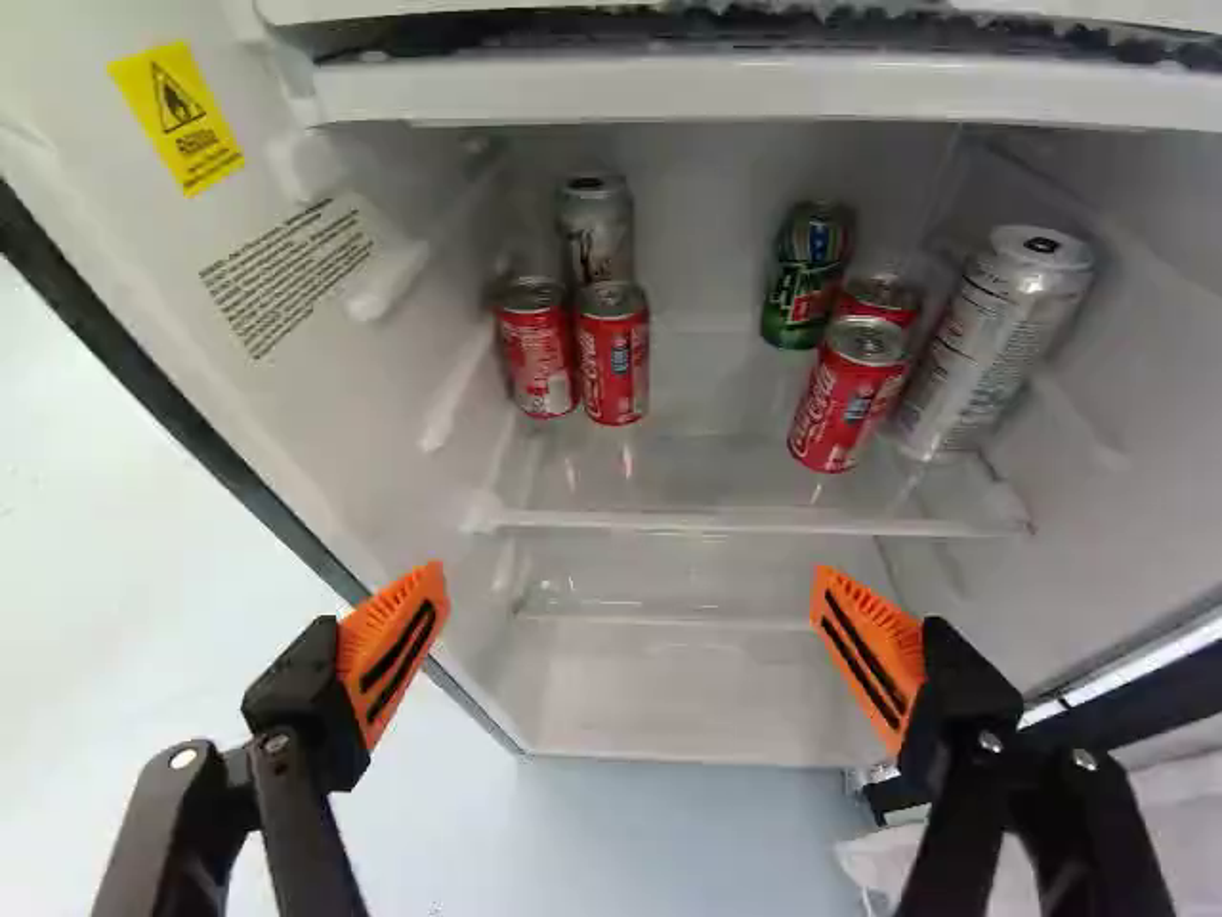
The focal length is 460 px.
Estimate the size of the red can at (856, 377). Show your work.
True size ≈ 11.0 cm
Edge pixels: (822, 471), (877, 320)
Size in the image = √((877 − 822)² + (471 − 320)²) = 161 px
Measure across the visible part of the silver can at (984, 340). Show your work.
True size ≈ 6.5 cm
Edge pixels: (946, 313), (1030, 372)
Size in the image = √((1030 − 946)² + (372 − 313)²) = 103 px
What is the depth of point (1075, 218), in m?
0.270
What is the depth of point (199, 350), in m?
0.135
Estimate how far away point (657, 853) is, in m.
0.494
